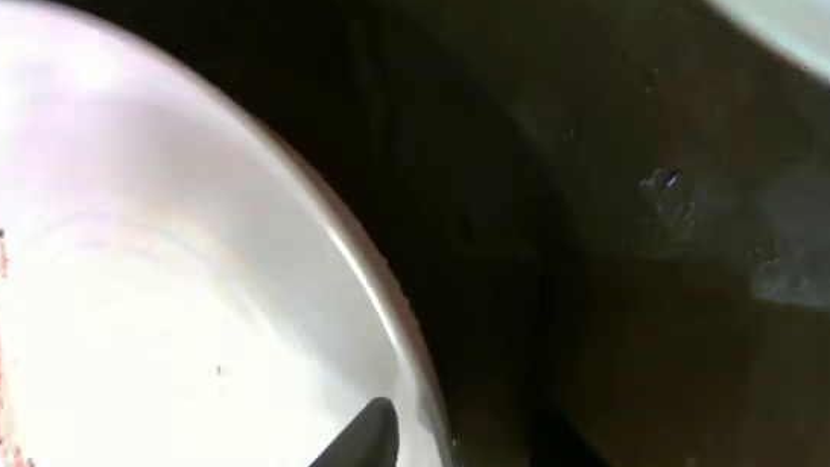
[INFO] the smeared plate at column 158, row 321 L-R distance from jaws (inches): 3 left
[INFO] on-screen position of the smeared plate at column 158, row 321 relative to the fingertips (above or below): above
